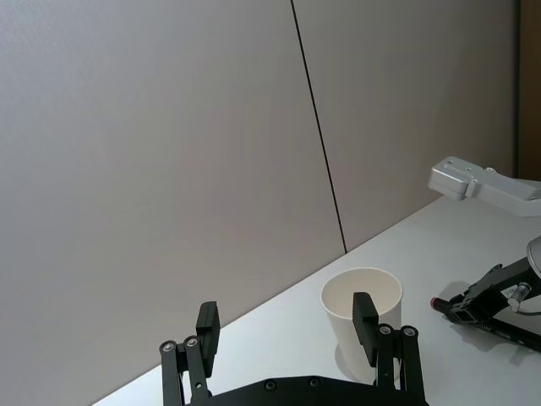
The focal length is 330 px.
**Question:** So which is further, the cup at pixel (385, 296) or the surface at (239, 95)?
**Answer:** surface at (239, 95)

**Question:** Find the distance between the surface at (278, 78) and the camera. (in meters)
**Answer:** 0.515

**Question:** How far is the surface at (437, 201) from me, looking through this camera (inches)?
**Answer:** 29.4

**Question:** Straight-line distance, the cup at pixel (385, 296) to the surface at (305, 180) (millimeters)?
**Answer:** 250

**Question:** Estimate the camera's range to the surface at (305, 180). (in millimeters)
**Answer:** 579

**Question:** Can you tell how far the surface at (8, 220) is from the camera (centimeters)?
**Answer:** 37.6

